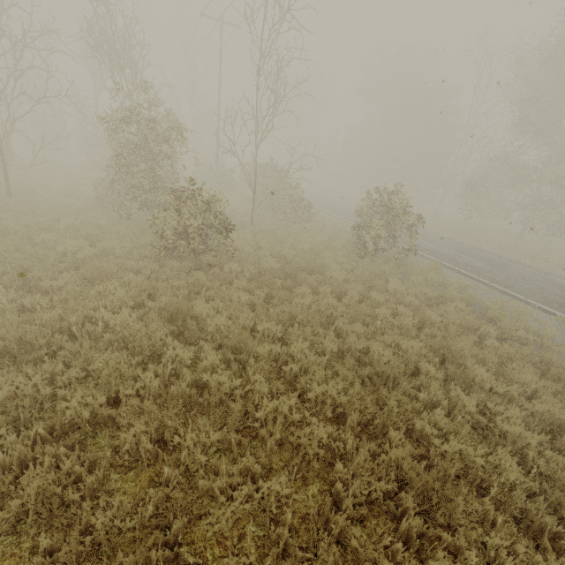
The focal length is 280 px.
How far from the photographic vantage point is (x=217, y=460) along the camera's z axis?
12.8 feet

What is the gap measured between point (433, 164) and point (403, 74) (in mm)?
11816

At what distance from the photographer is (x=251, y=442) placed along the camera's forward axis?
420 cm

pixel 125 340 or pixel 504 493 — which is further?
pixel 125 340

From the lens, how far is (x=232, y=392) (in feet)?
15.1

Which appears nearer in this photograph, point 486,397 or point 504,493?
point 504,493

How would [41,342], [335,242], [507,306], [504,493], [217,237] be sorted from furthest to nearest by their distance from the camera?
[335,242], [507,306], [217,237], [41,342], [504,493]

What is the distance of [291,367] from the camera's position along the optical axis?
5.57m

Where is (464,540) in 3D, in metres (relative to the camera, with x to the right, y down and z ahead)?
(2.09, 2.96, 3.24)

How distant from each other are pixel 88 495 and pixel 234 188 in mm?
24841

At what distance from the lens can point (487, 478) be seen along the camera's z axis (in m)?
4.04

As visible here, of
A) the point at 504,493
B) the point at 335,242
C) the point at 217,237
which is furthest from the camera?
the point at 335,242

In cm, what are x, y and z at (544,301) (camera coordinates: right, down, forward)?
(1003, 73, 1082)

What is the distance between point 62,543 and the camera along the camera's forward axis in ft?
8.86

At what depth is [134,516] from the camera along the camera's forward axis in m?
3.05

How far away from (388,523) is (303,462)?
1.22 m

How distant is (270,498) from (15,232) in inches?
464

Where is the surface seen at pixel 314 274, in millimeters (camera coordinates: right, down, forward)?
(1121, -292, 9828)

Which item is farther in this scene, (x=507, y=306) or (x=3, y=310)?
(x=507, y=306)

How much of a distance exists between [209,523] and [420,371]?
4808 millimetres

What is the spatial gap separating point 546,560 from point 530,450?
145 cm

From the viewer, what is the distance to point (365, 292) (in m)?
9.04
